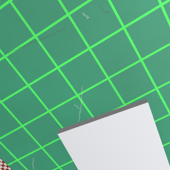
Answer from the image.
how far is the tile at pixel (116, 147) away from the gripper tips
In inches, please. 2.4 in.
